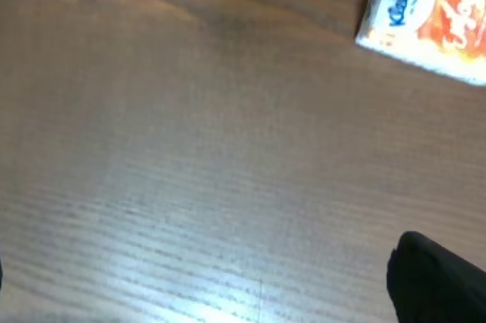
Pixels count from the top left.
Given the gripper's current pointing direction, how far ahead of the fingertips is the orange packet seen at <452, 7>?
Approximately 15.4 centimeters.
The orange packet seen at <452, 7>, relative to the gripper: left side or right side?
Right, no doubt.
